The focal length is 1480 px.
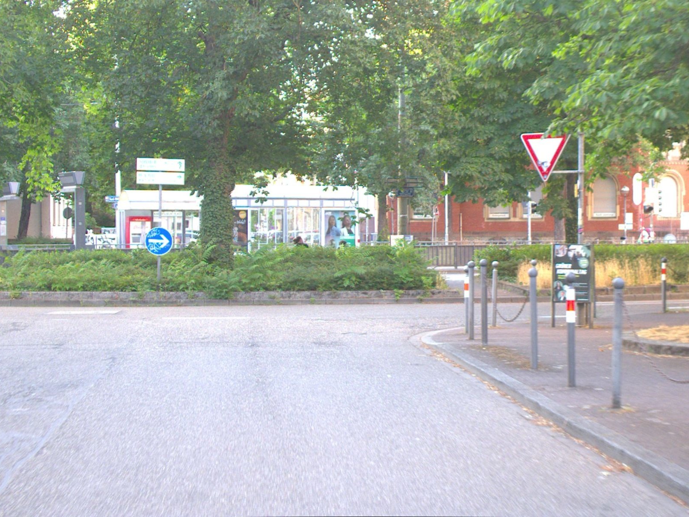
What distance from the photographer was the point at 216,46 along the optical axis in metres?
33.7

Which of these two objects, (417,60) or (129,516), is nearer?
(129,516)

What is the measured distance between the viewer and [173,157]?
103 feet

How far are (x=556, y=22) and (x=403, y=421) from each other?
8.58 metres

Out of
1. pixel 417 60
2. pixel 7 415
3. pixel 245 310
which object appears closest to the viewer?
pixel 7 415

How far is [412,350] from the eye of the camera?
1796 centimetres

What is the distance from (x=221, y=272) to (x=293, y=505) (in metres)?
24.3

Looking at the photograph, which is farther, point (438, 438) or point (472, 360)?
point (472, 360)

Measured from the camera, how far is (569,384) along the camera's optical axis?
13639mm

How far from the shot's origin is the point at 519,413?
40.2 ft

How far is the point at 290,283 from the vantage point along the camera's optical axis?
31427mm

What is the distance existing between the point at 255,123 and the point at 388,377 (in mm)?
20507

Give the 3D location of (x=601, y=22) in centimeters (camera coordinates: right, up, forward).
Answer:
(287, 262, 1644)

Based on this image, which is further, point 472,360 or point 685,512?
point 472,360

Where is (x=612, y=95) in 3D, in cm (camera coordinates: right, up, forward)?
(288, 174, 1584)

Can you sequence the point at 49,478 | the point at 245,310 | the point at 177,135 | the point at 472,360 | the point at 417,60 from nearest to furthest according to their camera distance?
the point at 49,478 → the point at 472,360 → the point at 245,310 → the point at 177,135 → the point at 417,60

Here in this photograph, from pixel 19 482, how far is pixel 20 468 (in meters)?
0.43

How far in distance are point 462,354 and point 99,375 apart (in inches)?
178

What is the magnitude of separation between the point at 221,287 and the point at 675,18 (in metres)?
17.4

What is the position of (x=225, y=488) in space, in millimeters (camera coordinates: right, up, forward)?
(-685, -1322, 8546)

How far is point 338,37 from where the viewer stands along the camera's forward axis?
30.4 meters

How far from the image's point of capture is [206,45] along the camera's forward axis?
32543 mm

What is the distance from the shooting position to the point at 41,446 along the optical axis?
33.0 ft
